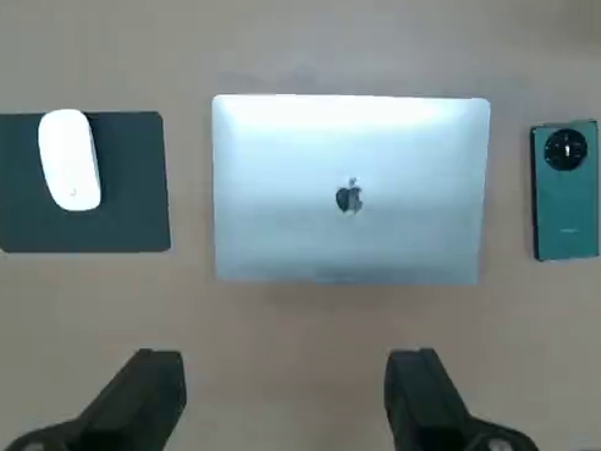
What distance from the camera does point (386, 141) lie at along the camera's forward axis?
1.698 ft

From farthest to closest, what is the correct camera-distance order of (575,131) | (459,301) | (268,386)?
(268,386) > (459,301) > (575,131)

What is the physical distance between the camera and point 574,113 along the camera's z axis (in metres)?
0.506

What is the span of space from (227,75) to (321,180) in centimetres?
15.6

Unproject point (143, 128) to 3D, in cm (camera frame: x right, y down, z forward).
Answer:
(-17.6, -10.9, 53.5)

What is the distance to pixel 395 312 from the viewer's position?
0.564 m

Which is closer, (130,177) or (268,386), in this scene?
(130,177)

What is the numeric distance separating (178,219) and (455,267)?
32.6cm

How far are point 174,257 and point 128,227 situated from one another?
6.2 centimetres

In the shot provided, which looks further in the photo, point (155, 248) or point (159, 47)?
point (155, 248)

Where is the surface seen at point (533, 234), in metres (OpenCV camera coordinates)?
(0.269, 0.010, 0.536)

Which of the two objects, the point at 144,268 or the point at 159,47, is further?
the point at 144,268

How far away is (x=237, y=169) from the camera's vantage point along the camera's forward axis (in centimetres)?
53.3

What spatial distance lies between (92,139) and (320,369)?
0.376 m

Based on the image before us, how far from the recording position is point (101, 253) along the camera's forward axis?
56.9 cm

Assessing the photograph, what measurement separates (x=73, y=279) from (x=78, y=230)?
0.062 meters

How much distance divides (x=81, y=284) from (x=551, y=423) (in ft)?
1.988

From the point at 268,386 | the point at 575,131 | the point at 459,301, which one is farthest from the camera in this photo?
the point at 268,386

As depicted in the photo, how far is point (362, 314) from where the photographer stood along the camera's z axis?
567 mm

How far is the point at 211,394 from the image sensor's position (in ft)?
1.968

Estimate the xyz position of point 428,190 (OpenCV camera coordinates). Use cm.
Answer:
(14.4, -4.0, 52.6)

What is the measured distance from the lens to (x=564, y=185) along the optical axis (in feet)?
1.682

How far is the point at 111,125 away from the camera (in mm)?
536
